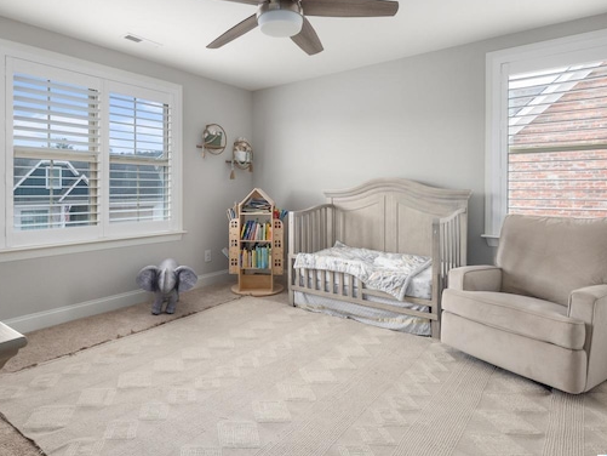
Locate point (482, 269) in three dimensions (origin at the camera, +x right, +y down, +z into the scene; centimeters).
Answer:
(118, 27, 269)

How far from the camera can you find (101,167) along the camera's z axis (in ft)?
11.0

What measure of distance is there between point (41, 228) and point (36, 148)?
0.62m

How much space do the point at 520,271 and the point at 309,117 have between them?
2.72m

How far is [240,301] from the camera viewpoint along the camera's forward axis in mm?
3810

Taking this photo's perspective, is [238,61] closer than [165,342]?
No

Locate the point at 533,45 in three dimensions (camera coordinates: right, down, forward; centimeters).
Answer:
(179, -142, 318)

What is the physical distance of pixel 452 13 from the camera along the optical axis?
2.88m

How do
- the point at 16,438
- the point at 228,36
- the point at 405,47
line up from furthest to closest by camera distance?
the point at 405,47, the point at 228,36, the point at 16,438

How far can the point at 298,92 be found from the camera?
4.57 m

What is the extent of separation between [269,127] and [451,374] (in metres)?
3.48

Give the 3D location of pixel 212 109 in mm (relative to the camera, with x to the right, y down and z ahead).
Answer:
(-1029, -1333, 4413)

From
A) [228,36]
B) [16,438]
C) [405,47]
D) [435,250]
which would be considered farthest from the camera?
[405,47]

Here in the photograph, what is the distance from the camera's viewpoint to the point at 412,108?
3809mm

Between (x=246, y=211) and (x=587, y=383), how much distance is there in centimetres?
308

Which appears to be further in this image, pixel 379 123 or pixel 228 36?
pixel 379 123

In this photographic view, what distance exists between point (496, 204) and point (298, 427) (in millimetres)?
2516

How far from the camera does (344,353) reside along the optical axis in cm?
263

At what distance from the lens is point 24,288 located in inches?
115

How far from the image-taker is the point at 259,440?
66.3 inches

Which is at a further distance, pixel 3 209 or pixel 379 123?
pixel 379 123

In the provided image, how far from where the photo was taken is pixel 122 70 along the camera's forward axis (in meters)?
3.49

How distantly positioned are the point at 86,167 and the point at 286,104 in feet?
7.72
